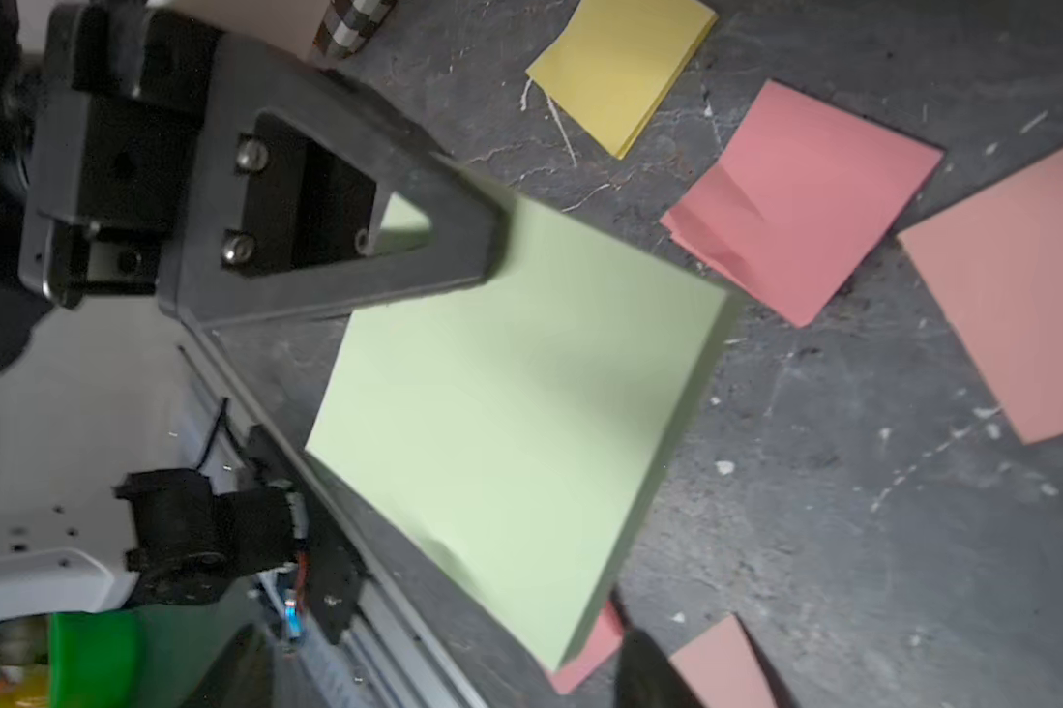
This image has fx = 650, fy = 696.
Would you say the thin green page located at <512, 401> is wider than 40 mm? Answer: Yes
